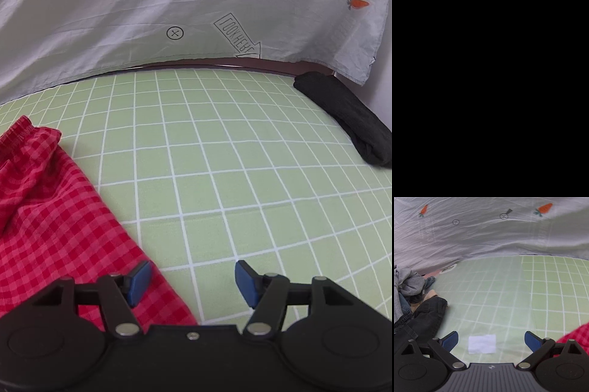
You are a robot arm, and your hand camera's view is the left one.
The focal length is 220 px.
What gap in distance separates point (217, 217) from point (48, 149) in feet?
0.588

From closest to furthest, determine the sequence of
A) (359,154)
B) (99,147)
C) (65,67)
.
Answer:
(99,147), (359,154), (65,67)

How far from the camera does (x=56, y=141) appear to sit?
0.199 metres

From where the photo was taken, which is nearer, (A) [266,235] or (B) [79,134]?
(A) [266,235]

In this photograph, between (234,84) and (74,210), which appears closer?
(74,210)

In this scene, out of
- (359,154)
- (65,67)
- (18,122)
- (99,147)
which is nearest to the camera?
(18,122)

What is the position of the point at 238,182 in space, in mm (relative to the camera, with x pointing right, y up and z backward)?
(43, 14, -225)

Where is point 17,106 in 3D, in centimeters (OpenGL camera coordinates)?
(-34.8, 18.3, -30.9)

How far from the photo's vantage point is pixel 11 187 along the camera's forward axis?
166mm

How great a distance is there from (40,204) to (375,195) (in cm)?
40.3

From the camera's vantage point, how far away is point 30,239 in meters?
0.161

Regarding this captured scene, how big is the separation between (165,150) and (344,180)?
23.1 centimetres

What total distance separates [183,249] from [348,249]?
0.168m

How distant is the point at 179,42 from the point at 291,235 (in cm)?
36.1

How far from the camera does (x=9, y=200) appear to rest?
6.10 inches

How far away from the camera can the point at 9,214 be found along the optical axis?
15.7 centimetres

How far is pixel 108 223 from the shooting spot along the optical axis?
16.8 cm

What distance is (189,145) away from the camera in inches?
9.97

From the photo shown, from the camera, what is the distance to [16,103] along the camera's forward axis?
0.316 m

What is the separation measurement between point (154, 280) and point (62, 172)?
0.481 feet

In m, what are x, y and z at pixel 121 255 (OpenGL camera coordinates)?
(-0.057, -0.045, -0.160)

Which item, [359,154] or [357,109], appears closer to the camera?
[359,154]

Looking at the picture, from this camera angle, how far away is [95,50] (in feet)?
1.048
